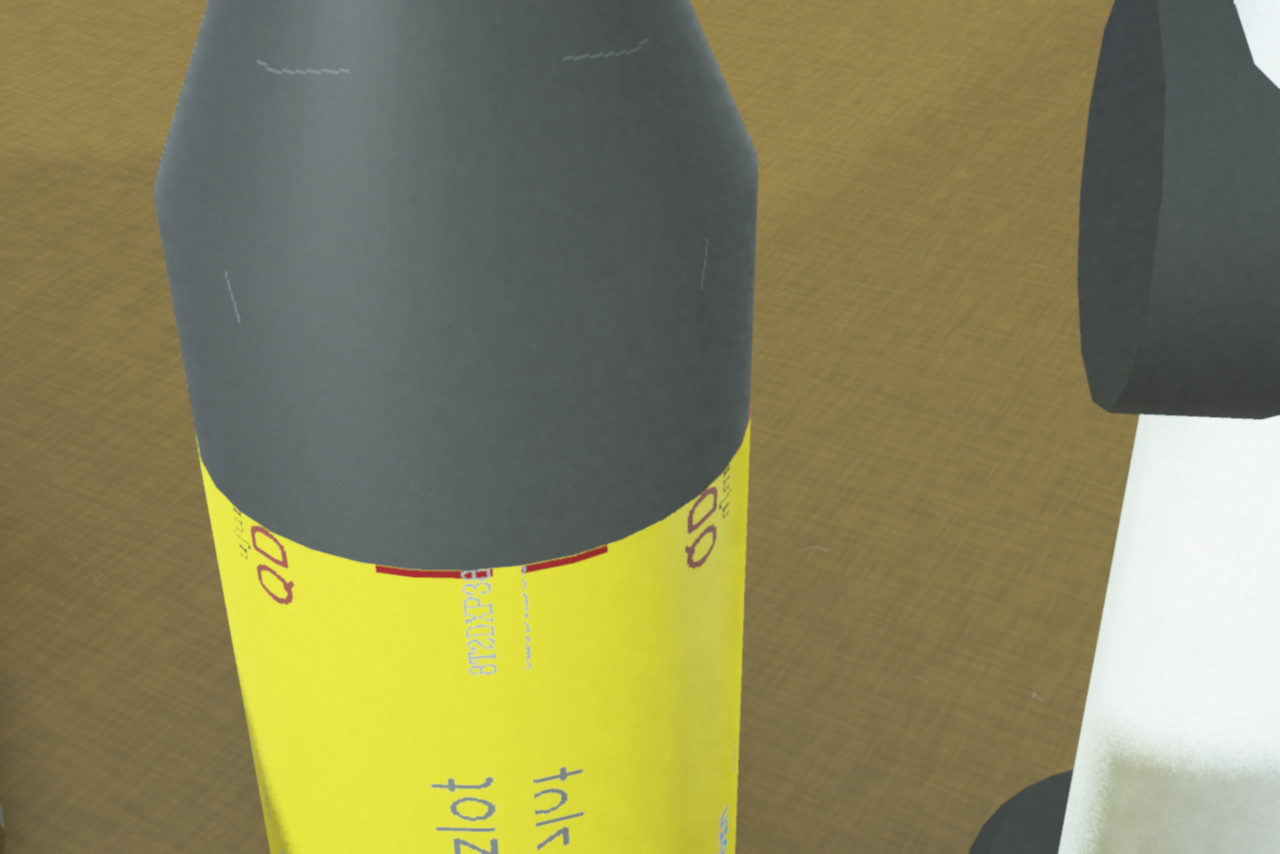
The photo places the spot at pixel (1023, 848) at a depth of 325 mm.
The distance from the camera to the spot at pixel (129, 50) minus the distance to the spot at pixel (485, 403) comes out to 544 mm.
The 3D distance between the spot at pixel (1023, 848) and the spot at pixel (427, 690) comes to 149 mm.
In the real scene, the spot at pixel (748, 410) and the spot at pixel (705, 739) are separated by 49 mm, point to point.
